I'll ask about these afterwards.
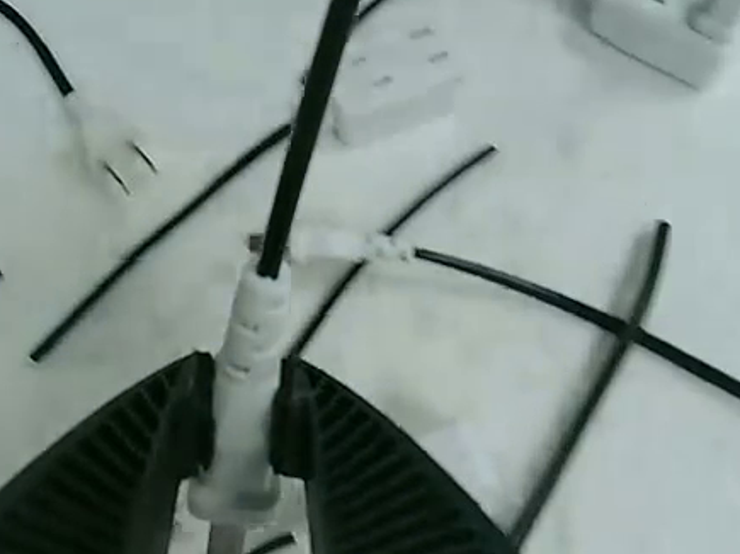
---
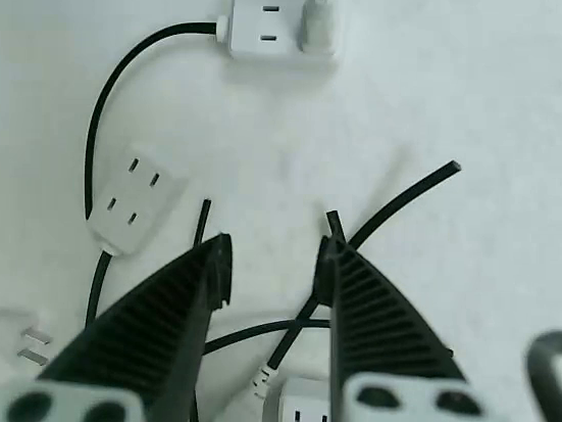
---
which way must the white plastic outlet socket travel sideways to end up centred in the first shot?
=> Left
